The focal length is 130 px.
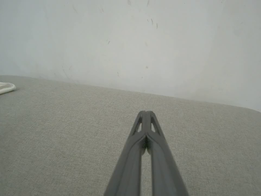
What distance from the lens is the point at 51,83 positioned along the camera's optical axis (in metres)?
0.50

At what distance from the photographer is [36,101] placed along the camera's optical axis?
1.266 ft

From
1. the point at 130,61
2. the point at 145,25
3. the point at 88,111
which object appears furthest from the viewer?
the point at 130,61

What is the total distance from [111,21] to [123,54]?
0.12 meters

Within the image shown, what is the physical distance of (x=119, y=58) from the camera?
0.55 metres

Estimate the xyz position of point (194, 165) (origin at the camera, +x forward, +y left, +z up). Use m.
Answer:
(0.226, -0.113, -0.120)

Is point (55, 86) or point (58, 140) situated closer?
point (58, 140)

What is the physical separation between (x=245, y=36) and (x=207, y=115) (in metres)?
0.29

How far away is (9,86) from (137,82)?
1.391ft

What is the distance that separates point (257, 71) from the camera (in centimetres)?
42.1

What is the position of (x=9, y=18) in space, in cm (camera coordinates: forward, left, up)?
(58.0, 49.7, 32.6)

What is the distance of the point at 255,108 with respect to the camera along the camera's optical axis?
0.50 meters

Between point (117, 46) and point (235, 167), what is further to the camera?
point (117, 46)

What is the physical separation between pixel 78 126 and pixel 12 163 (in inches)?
4.58

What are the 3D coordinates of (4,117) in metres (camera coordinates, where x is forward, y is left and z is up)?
(0.328, 0.286, -0.044)

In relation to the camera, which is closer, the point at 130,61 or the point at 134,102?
the point at 134,102

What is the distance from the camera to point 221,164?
225mm

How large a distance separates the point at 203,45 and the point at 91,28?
1.343ft

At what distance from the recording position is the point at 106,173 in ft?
0.71

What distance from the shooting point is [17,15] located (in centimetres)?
56.2

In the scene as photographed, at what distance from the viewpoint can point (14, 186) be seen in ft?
0.68

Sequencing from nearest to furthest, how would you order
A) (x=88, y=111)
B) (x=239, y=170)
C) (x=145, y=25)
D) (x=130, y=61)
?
(x=239, y=170) → (x=88, y=111) → (x=145, y=25) → (x=130, y=61)

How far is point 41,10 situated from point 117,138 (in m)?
0.57
